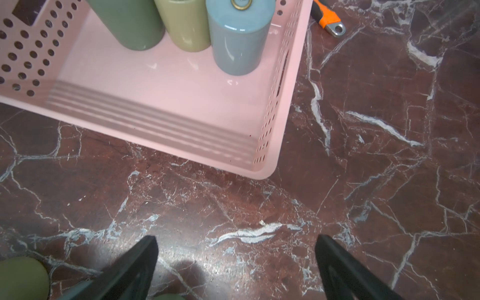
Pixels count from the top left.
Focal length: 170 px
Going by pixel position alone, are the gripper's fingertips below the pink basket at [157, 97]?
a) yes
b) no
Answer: a
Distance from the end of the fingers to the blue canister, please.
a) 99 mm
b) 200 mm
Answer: b
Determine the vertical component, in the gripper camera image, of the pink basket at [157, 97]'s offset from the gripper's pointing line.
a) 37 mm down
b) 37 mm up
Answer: b
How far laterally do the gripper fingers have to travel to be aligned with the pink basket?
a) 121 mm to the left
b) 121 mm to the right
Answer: a
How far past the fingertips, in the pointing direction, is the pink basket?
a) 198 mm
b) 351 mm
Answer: a
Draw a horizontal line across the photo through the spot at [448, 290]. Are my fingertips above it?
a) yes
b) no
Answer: a
